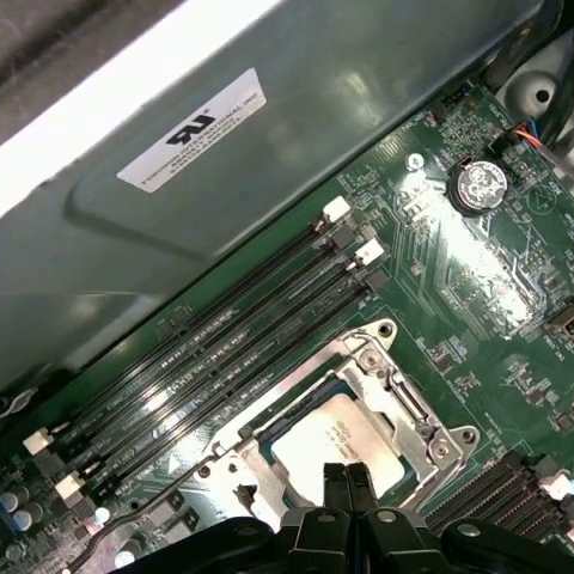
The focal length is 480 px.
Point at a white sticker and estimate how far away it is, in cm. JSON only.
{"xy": [242, 98], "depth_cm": 8.7}
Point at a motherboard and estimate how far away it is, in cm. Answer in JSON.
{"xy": [431, 323], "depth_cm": 19.4}
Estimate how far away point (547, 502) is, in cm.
18.5
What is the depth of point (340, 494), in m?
0.126
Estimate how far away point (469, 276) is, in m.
0.194
